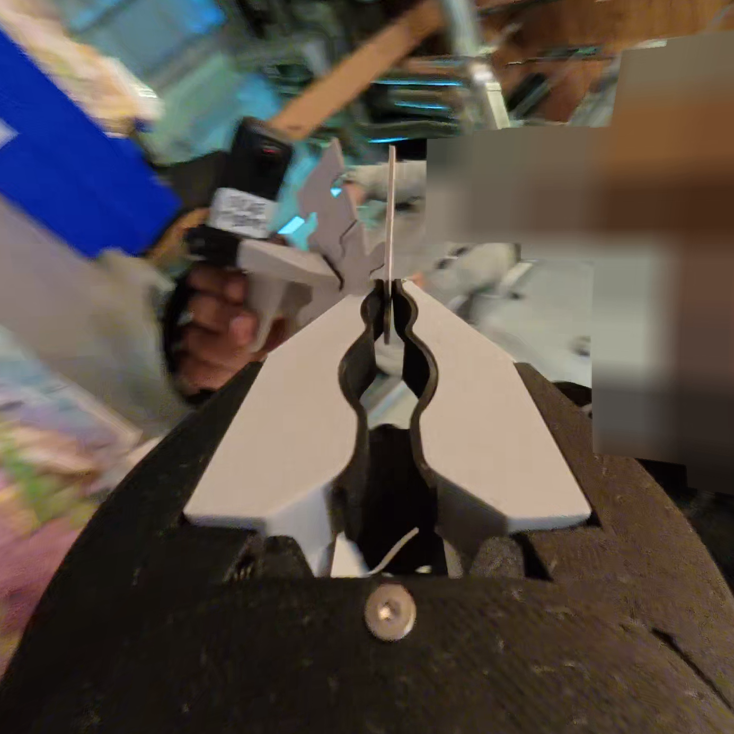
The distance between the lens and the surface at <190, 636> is 5.3 centimetres.
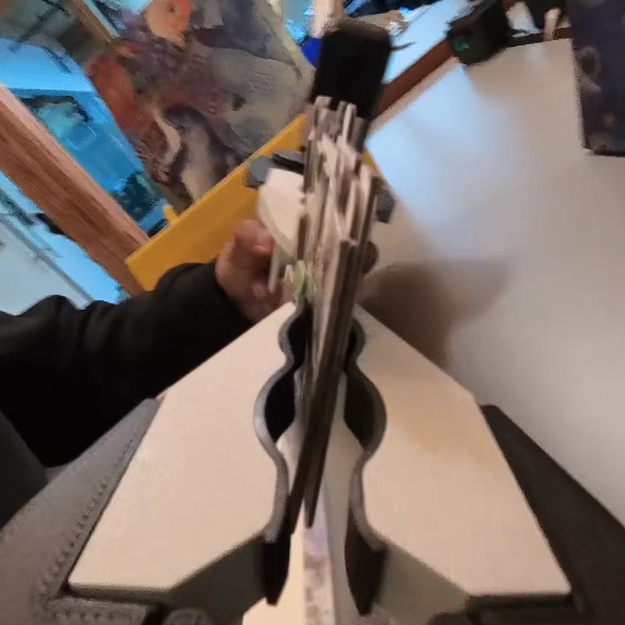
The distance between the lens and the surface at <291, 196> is 25.7 centimetres.
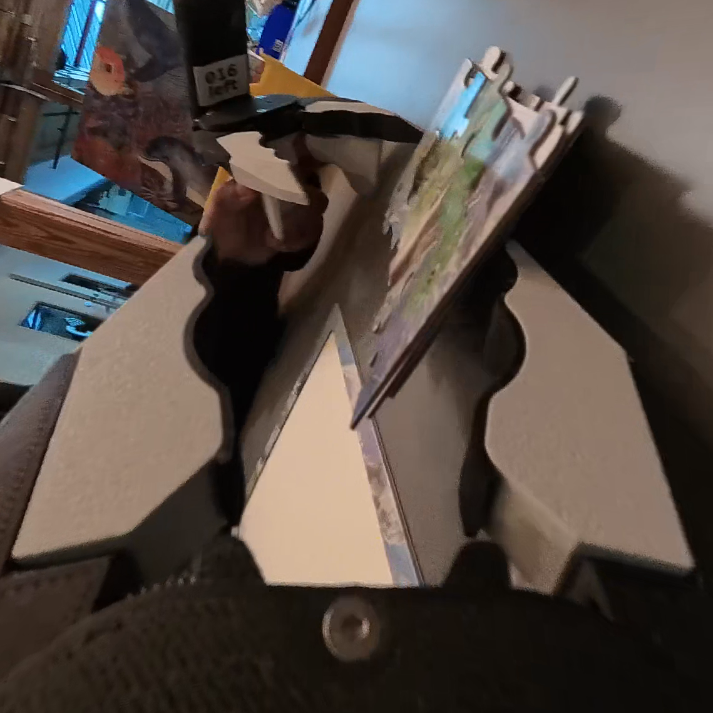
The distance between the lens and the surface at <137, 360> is 8.9 centimetres.
